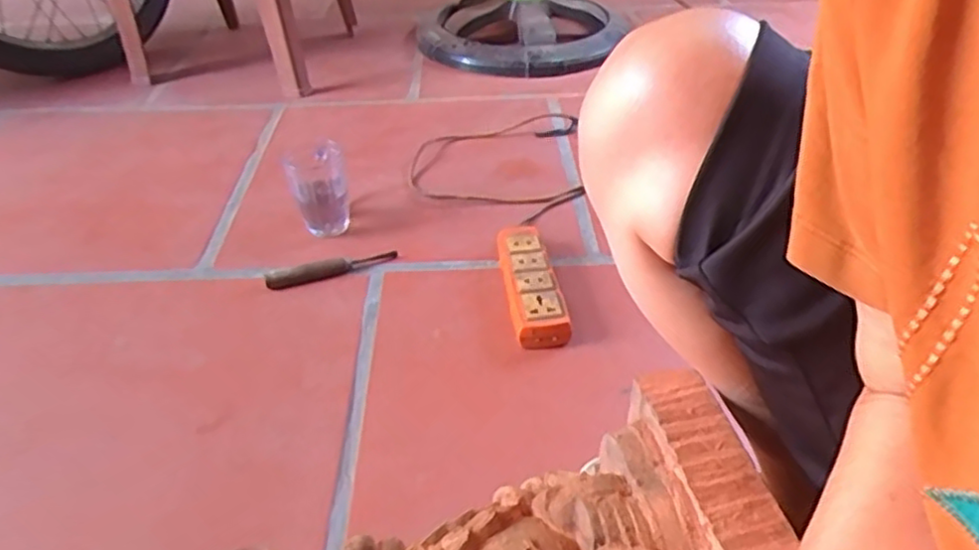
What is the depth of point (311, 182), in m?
0.89
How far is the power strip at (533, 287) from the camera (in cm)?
81.5
